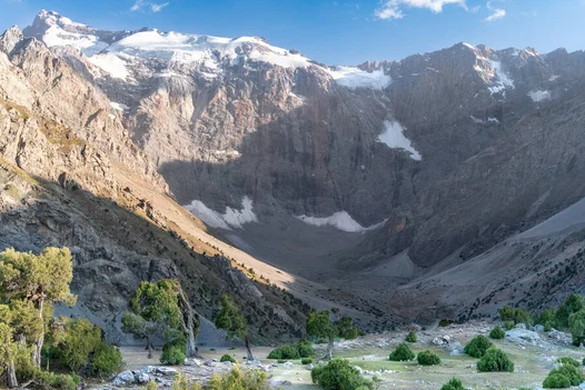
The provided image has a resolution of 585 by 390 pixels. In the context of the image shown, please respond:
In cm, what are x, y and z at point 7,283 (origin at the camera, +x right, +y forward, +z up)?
(-1358, 2691, -424)

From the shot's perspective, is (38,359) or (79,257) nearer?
(38,359)

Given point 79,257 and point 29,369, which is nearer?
point 29,369

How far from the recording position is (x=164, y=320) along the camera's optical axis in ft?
136

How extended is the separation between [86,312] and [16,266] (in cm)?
3076

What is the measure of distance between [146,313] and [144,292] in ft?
5.98

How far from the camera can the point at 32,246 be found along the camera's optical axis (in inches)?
2434

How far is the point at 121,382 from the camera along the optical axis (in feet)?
86.1

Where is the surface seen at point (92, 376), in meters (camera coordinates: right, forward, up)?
(-10.34, 29.27, -9.39)

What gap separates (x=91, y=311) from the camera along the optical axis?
56.3 m

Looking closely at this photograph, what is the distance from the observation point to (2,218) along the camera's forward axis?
61.8 meters

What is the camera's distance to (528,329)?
171 feet

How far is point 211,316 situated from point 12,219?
2457 cm

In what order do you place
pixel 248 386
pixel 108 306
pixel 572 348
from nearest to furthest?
pixel 248 386, pixel 572 348, pixel 108 306

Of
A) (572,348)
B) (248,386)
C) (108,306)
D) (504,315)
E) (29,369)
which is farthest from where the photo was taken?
(504,315)

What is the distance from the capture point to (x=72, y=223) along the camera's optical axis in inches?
2634

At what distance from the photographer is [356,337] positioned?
2338 inches

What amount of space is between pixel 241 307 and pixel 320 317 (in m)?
30.9

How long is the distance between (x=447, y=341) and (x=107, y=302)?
3493cm

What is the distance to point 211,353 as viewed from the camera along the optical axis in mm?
47497

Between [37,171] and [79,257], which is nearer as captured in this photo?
[79,257]

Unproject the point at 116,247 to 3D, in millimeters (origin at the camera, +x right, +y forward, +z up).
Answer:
(-21797, 69771, -6465)

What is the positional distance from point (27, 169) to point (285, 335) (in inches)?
1673
